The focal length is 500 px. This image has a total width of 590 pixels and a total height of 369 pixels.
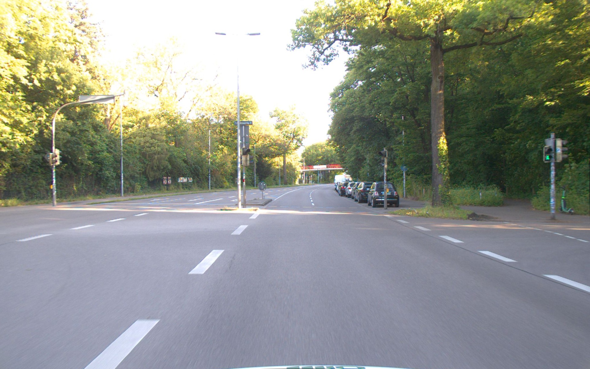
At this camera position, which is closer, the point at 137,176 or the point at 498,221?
the point at 498,221

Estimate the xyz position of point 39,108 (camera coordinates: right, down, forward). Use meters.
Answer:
(-16.52, -4.45, 31.52)

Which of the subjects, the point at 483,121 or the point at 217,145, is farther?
the point at 217,145

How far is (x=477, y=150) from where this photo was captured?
4275 cm

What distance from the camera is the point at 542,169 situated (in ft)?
114

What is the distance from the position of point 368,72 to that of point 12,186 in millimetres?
23667

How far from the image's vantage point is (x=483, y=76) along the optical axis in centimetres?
4163

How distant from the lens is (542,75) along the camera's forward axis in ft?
80.3

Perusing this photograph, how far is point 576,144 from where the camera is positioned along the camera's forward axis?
30057 millimetres

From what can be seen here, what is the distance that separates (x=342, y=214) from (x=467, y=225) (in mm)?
6387

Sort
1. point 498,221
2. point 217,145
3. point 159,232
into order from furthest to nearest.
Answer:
1. point 217,145
2. point 498,221
3. point 159,232

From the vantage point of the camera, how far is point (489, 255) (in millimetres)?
10549

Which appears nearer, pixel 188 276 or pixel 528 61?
pixel 188 276

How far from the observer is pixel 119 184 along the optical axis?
148ft

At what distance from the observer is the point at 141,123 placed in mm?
52482

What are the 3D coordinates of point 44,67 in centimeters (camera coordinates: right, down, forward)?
(-1545, -657, 3006)

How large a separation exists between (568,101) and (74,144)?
3181 centimetres

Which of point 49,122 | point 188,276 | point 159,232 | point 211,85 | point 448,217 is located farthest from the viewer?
point 211,85

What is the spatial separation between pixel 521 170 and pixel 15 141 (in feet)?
113

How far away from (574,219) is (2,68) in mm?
32360

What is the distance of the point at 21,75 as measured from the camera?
27979 mm

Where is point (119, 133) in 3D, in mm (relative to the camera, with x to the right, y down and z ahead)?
(-16304, -4079, 44774)

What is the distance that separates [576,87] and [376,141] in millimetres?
27541
